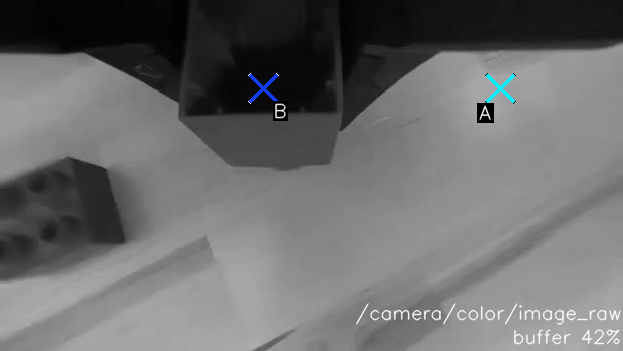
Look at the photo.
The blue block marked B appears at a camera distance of 67mm.
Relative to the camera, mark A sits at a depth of 125mm.
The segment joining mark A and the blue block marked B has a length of 105mm.
